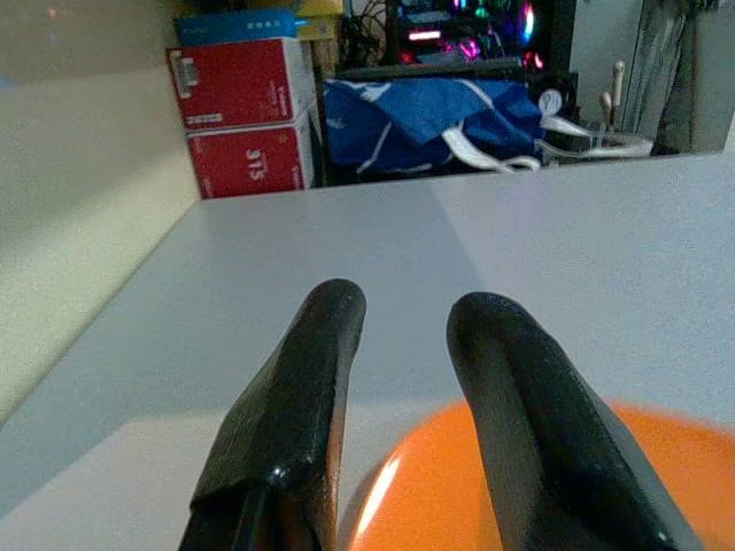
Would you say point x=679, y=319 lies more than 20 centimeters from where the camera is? yes
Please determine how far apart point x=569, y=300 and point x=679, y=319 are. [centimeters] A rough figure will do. 7 centimeters
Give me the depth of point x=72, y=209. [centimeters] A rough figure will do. 40 centimeters
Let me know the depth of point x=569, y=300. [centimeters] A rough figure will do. 36 centimeters
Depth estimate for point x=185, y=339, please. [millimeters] 360 millimeters
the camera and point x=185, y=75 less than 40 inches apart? yes
